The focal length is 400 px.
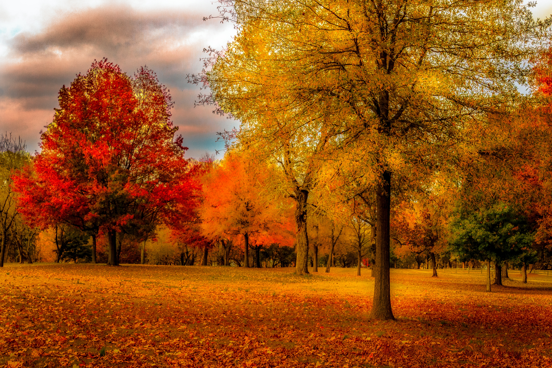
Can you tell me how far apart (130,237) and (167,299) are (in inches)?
726

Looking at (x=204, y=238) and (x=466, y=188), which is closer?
(x=466, y=188)

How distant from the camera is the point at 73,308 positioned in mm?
9812

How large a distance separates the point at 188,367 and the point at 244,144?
227 inches

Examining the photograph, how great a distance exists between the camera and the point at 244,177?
3322 cm

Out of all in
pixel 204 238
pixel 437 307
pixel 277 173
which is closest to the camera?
pixel 437 307

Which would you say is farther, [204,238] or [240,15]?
[204,238]

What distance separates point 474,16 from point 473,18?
0.22 feet

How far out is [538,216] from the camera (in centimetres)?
2497

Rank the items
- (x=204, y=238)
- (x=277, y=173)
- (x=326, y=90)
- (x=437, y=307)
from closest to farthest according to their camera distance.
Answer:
(x=326, y=90)
(x=437, y=307)
(x=277, y=173)
(x=204, y=238)

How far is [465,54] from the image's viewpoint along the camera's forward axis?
989cm

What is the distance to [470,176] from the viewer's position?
10.5 m

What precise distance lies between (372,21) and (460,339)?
7.42m

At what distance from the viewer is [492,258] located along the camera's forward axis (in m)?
25.2

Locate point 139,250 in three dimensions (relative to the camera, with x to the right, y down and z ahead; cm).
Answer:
(-1897, 919, 5619)

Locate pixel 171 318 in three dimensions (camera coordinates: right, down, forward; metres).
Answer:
(-2.51, 3.23, 9.73)

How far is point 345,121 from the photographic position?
10.5m

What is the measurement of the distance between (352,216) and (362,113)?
421cm

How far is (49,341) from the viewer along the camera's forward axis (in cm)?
675

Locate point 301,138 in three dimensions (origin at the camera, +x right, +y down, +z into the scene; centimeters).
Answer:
(67, -118, 1048)

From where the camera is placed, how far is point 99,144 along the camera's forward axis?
23.2 meters

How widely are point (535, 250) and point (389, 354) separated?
21794 millimetres

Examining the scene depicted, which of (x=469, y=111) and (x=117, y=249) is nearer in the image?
(x=469, y=111)
